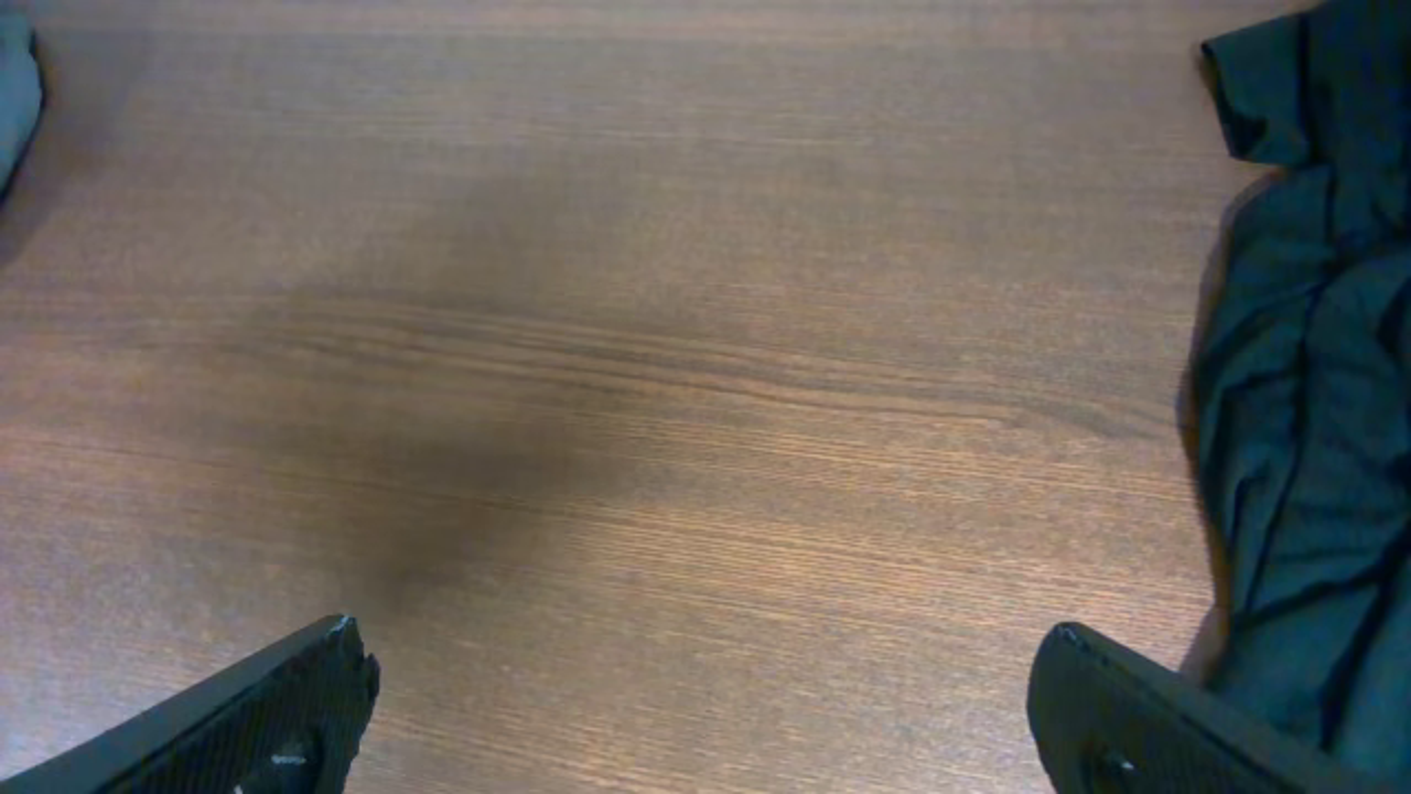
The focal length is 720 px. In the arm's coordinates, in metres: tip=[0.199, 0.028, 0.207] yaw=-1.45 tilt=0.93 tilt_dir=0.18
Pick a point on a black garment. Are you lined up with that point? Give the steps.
Black garment: at (1306, 353)
Going straight down, the gripper lands at: (740, 741)
Offset right in the image ≈ 0.268 m
Offset up in the image ≈ 0.163 m
Image right, in the arm's axes = (cos(yaw), sin(yaw)) = (cos(-1.45), sin(-1.45)) = (0.121, -0.993)
Image up, in the arm's axes = (-sin(yaw), cos(yaw)) = (0.993, 0.121)
Move = offset right × image right + offset up × image up = 0.268 × (0.121, -0.993) + 0.163 × (0.993, 0.121) = (0.194, -0.246) m
New position = tip + move = (0.199, 0.028) + (0.194, -0.246) = (0.393, -0.218) m
Length of the move = √(0.194² + (-0.246)²) = 0.313 m
Lined up (within 0.02 m)? 0.313 ≥ 0.02, so no
